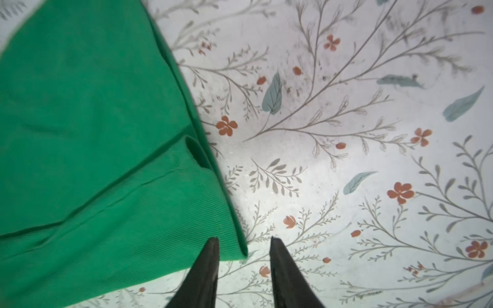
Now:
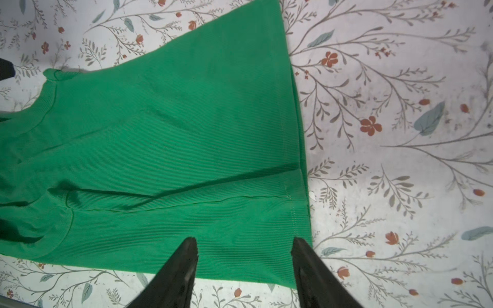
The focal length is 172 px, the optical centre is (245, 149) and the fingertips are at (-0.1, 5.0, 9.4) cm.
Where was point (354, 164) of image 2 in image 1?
[229, 169]
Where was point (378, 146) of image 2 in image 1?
[241, 143]
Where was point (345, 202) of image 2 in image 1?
[238, 208]
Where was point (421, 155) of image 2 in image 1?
[280, 134]
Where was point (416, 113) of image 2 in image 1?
[259, 95]
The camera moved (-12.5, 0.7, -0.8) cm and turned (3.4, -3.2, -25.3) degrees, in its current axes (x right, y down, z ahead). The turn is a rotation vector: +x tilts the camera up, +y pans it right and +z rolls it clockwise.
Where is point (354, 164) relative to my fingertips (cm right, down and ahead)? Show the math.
In image 1: (229, 169)
Lens distortion: small
With the camera's turn undone = (229, 169) rotated by (-3.4, 3.2, 25.3) degrees = (229, 172)
Shift in x = 229 - 354 = -125 px
Pixels from centre = 229 - 245 = -16 px
Depth = (focal length · move right - pixels from centre · move ahead) / shift = (172 · (-12.5) - (-16) · (-0.8)) / (-125) = (-2150 - 12.8) / (-125) = -2162.8 / (-125) = 17.3 cm
Right of the camera = (x - centre x) · depth / focal length = (354 - 245) · 17.3 / 172 = 11.0 cm
Down from the camera = (y - centre y) · depth / focal length = (164 - 149) · 17.3 / 172 = 1.5 cm
From the fingertips = (right, down, depth) - fingertips = (11.0, 1.5, 17.3) - (-0.1, 5.0, 9.4) = (11.1, -3.5, 7.9) cm
Would closing now pinch that exact spot? no
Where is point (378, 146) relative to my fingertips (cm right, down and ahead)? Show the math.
In image 1: (241, 143)
Lens distortion: small
With the camera's turn undone = (241, 143) rotated by (-3.4, 3.2, 25.3) degrees = (251, 154)
Shift in x = 251 - 378 = -127 px
Pixels from centre = 251 - 245 = 6 px
Depth = (focal length · move right - pixels from centre · move ahead) / shift = (172 · (-12.5) - 6 · (-0.8)) / (-127) = (-2150 - (-4.8)) / (-127) = -2145.2 / (-127) = 16.9 cm
Right of the camera = (x - centre x) · depth / focal length = (378 - 245) · 16.9 / 172 = 13.1 cm
Down from the camera = (y - centre y) · depth / focal length = (146 - 149) · 16.9 / 172 = -0.3 cm
From the fingertips = (right, down, depth) - fingertips = (13.1, -0.3, 16.9) - (-0.1, 5.0, 9.4) = (13.2, -5.3, 7.5) cm
Would closing now pinch that exact spot? no
